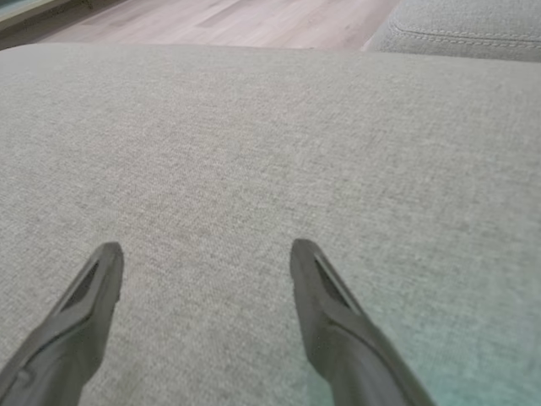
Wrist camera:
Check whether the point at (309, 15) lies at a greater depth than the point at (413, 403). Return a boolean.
true
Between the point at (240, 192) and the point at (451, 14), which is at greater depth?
the point at (451, 14)
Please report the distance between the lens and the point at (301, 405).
9.2 centimetres
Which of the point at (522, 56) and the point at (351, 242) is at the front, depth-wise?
the point at (351, 242)
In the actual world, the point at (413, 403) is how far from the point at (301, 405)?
3.3 centimetres
